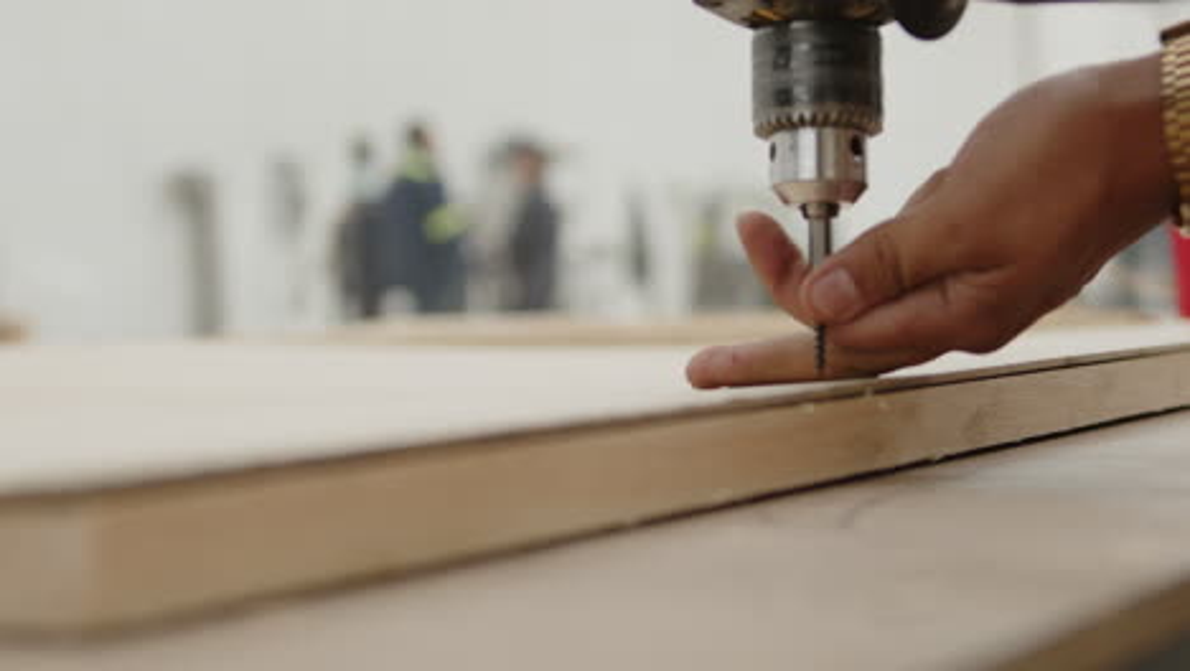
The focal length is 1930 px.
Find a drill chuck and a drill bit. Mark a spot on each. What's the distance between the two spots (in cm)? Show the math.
Drill chuck: pixel (817, 108), depth ≈ 66.8 cm
Drill bit: pixel (814, 257), depth ≈ 70.4 cm
Difference in the image plane ≈ 5.1 cm
Depth difference = 70.4 - 66.8 = 3.6 cm
Total distance = sqrt(difference in the image plane^2 + depth difference^2) = sqrt(5.1^2 + 3.6^2) = 6.2 cm
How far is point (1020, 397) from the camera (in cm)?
74.0
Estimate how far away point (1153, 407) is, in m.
0.828
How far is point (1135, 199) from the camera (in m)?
0.642
